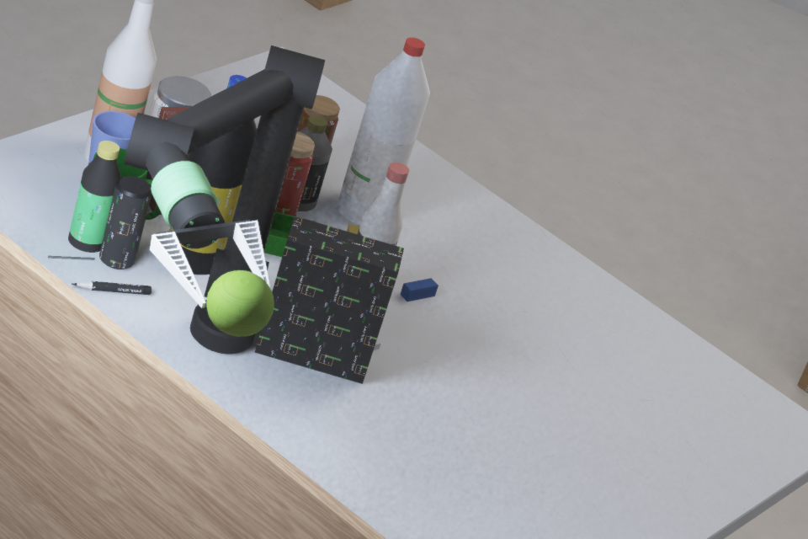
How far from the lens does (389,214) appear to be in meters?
3.549

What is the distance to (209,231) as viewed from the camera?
307.3 centimetres

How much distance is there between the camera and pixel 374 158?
12.286ft

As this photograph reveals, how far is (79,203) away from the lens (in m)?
3.528

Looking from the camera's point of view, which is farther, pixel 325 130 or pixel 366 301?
pixel 325 130

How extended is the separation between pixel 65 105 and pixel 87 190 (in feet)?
5.623

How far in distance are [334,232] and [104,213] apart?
1.173 feet

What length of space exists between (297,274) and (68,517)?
0.459 m

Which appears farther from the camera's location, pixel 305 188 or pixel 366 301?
pixel 305 188

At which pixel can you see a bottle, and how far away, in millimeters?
(95,199), 3509 millimeters

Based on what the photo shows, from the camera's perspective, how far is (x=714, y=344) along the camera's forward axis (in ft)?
16.713

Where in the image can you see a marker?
[116, 287]

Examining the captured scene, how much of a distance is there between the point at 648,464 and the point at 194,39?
2356 millimetres

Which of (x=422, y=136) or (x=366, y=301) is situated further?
(x=422, y=136)

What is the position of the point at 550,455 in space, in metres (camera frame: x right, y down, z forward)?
(0.206, 0.262, 3.457)

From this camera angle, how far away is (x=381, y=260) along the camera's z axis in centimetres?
337.9

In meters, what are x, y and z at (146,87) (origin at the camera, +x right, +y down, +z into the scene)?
(-0.387, -0.275, 3.688)

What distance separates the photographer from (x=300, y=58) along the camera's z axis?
3305mm

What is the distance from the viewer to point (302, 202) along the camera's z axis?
12.429ft
